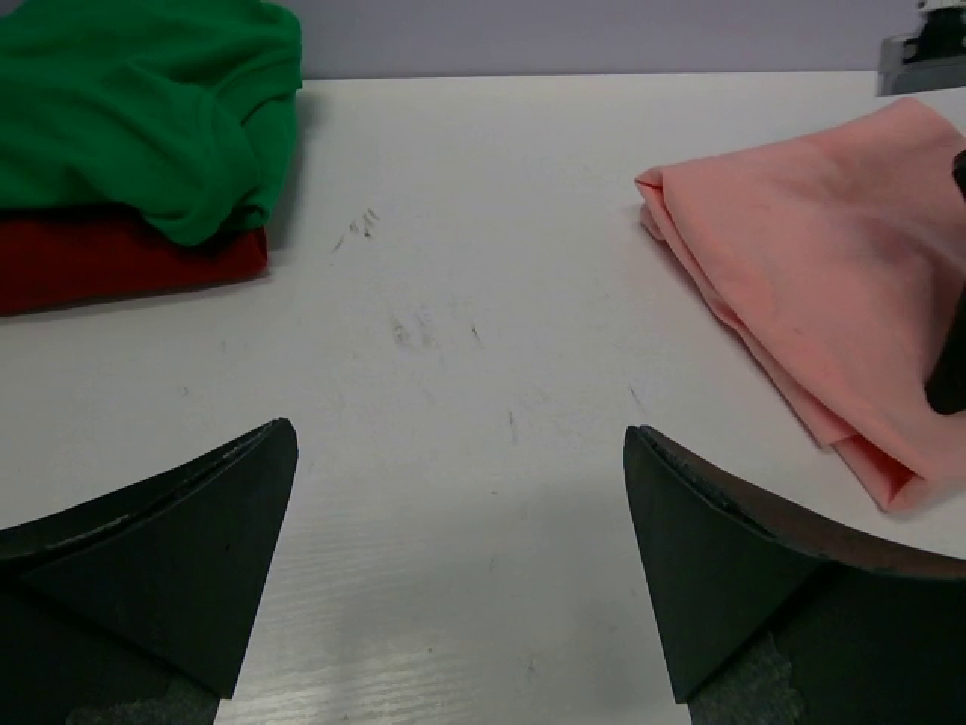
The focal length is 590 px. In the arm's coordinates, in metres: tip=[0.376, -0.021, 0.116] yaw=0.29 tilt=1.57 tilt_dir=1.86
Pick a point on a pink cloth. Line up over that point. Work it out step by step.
Pink cloth: pixel (820, 242)
Spot straight below the gripper: (449, 581)
Offset right in the picture ≈ 0.199 m
Offset up in the picture ≈ 0.186 m
Picture right, in the arm's axes = (cos(yaw), sin(yaw)) = (cos(0.29), sin(0.29)) = (0.958, 0.286)
Picture up, in the arm's axes = (-sin(yaw), cos(yaw)) = (-0.286, 0.958)
Move = offset right · picture right + offset up · picture up = 0.199 · (0.958, 0.286) + 0.186 · (-0.286, 0.958) = (0.137, 0.235) m
Goal = tip + move = (0.376, -0.021) + (0.137, 0.235) = (0.513, 0.214) m
Distance to move = √(0.137² + 0.235²) = 0.272 m
Lined up before moving (within 0.02 m)? 0.272 ≥ 0.02, so no
